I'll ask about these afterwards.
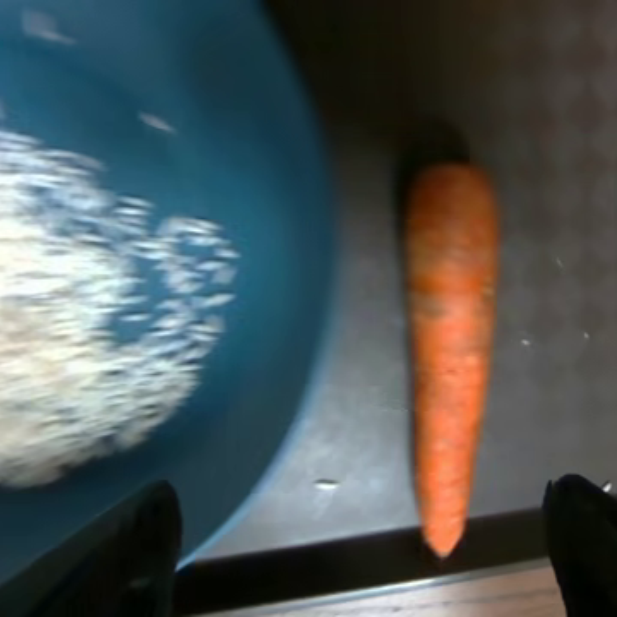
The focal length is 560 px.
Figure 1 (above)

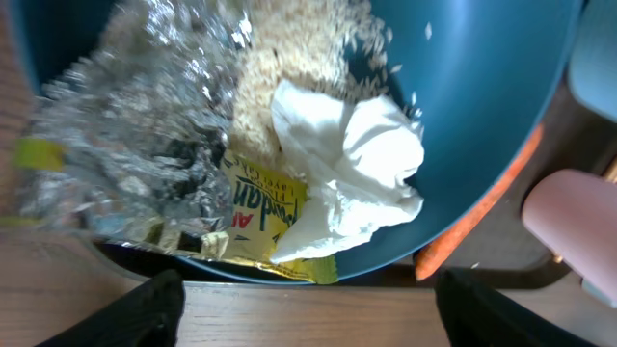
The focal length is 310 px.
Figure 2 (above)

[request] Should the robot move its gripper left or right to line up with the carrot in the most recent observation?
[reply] right
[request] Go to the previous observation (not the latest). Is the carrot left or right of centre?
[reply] right
